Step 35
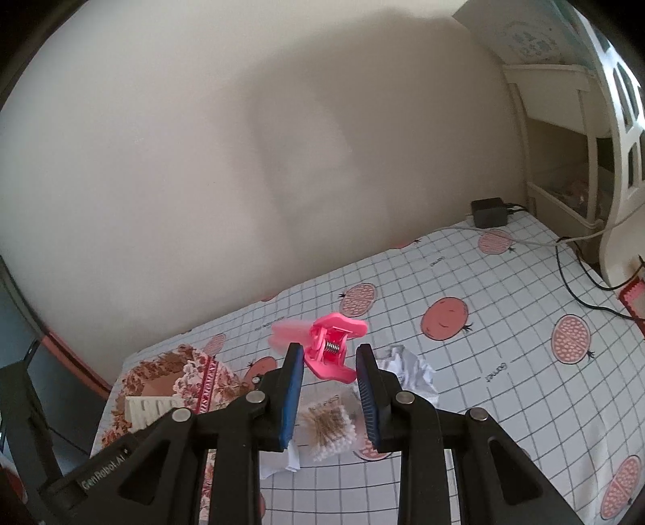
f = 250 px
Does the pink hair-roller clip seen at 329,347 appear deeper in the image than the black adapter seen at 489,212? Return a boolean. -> false
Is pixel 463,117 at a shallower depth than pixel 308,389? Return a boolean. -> false
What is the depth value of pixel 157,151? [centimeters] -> 39 centimeters
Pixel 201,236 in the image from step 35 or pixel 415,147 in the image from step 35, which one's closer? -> pixel 415,147 in the image from step 35
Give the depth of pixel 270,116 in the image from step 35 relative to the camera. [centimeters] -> 38 centimeters
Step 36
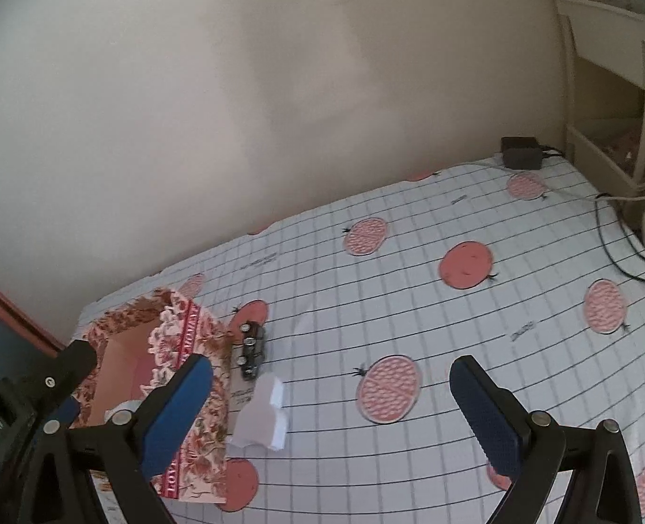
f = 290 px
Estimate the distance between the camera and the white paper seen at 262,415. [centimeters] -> 27 centimeters
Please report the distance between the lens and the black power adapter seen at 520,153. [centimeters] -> 36 centimeters
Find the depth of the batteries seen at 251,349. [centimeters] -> 32 centimeters
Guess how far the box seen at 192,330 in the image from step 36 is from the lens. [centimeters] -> 30 centimeters
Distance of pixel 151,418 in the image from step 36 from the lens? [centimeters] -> 6 centimeters
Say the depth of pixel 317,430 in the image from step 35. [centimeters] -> 23 centimeters
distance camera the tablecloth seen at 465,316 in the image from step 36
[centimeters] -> 28 centimeters
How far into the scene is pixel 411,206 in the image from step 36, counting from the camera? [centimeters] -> 41 centimeters
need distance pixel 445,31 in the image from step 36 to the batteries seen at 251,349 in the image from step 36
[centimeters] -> 56 centimeters
